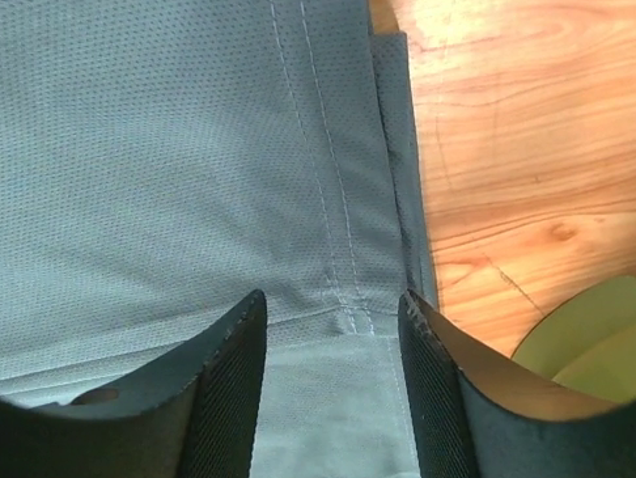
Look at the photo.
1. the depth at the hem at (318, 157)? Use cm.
14.3 centimeters
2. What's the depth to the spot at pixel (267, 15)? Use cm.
12.0 centimeters
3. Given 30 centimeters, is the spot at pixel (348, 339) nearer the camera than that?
yes
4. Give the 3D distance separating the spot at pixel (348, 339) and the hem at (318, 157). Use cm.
7.7 centimeters
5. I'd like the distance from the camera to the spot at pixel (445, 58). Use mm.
128 millimeters
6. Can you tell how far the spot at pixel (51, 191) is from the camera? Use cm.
14.6 centimeters
